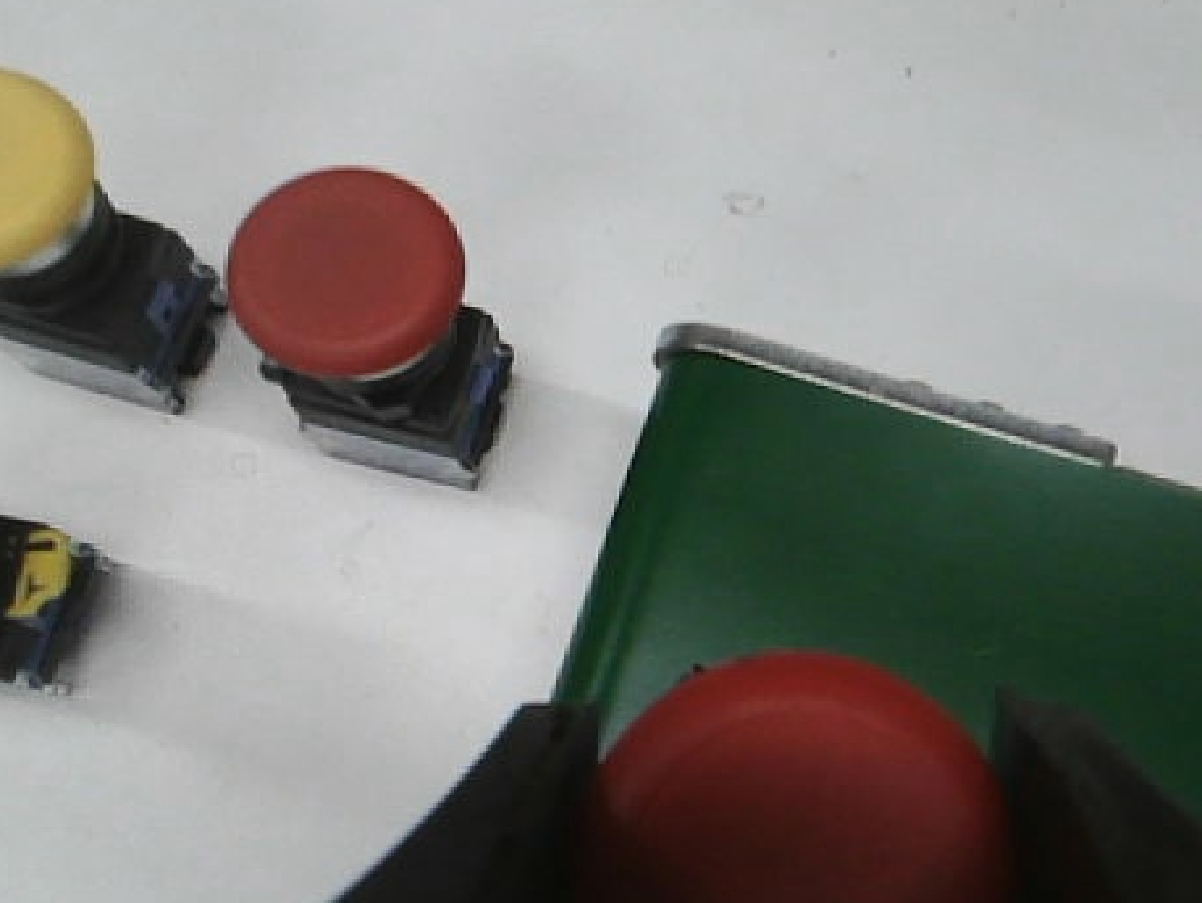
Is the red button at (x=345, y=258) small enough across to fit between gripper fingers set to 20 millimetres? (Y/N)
N
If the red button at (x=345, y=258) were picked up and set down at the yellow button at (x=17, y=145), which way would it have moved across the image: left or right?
Left
